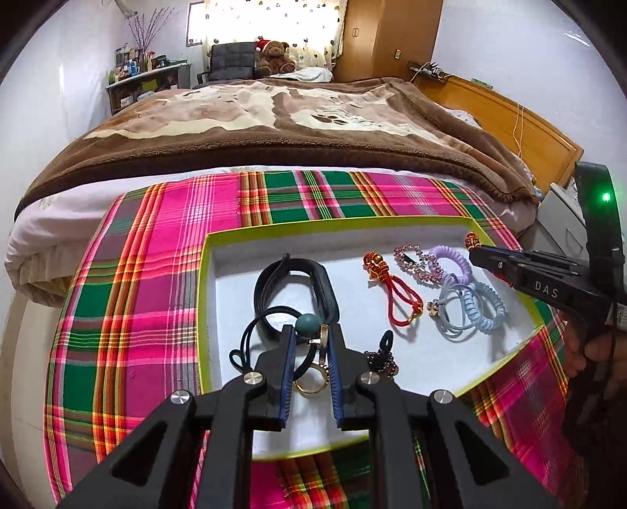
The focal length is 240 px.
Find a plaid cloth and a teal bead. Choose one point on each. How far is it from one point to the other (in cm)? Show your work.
Plaid cloth: pixel (125, 342), depth ≈ 13.4 cm
Teal bead: pixel (308, 325), depth ≈ 12.1 cm
Difference in the image plane ≈ 13.8 cm
Depth difference = 13.4 − 12.1 = 1.3 cm
Straight-line distance = √(difference in the image plane² + depth difference²) = √(13.8² + 1.3²) = 13.9 cm
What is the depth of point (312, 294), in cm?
18.0
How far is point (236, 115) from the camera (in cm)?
62.9
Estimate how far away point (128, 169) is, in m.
0.33
